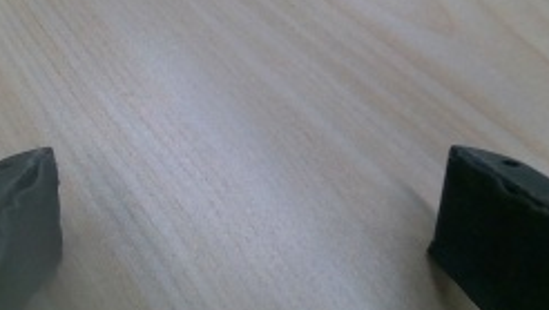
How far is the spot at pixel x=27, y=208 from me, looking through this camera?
7.5 cm.
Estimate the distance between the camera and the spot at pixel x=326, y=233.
10.7 cm.
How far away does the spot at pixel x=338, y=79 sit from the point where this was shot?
12.6 cm.
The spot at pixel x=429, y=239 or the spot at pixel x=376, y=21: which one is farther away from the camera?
The spot at pixel x=376, y=21.
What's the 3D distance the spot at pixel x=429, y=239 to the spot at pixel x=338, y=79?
4.4 cm.
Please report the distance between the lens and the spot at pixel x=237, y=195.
10.8 cm.
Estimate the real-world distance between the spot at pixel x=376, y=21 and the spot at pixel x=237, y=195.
6.5 cm.
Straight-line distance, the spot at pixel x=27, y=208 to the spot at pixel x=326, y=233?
6.1 cm.
